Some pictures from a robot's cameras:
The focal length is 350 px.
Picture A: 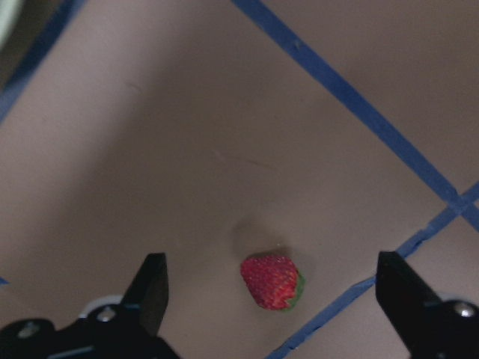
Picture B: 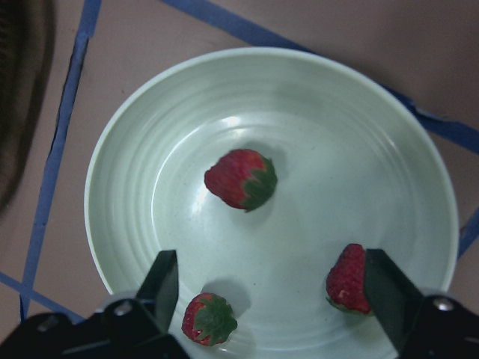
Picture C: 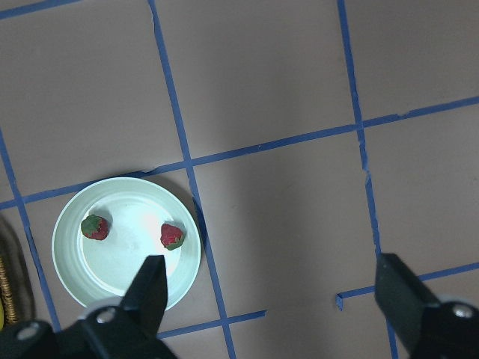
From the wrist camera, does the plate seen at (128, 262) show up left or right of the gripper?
left
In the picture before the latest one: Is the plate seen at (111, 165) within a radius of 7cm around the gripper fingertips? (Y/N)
N.
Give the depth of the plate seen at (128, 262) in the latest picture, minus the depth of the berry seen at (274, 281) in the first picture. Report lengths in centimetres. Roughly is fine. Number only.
29
